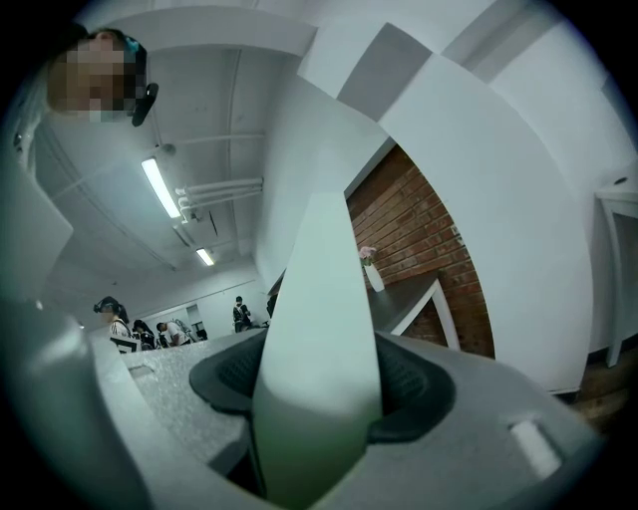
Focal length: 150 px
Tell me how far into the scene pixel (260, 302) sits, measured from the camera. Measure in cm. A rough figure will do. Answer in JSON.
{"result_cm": 527}

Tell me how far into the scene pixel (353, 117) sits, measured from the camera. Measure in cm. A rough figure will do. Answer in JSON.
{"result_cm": 69}

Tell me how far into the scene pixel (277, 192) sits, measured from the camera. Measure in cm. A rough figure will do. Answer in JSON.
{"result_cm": 187}

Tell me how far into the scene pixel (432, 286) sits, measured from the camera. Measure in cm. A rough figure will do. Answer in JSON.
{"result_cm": 61}

